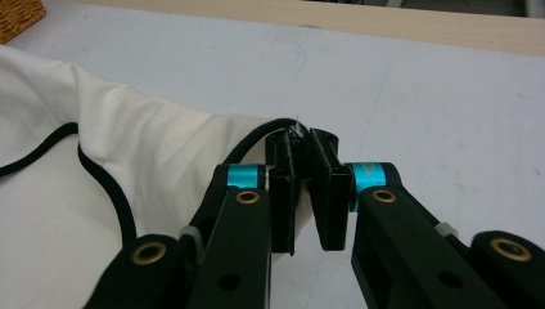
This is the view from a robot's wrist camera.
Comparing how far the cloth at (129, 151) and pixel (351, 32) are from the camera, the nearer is the cloth at (129, 151).
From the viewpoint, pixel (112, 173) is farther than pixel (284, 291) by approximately 5.4 cm.
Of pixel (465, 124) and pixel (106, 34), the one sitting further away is pixel (106, 34).
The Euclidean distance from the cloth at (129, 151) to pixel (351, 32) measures 23.6 cm.
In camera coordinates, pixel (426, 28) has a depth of 27.5 cm.
